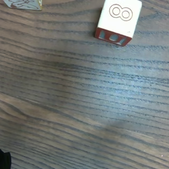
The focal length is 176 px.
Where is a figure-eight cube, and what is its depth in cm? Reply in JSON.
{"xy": [117, 20], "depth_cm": 14.2}
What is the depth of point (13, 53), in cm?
16.7
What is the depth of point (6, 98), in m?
0.168
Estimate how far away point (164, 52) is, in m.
0.175
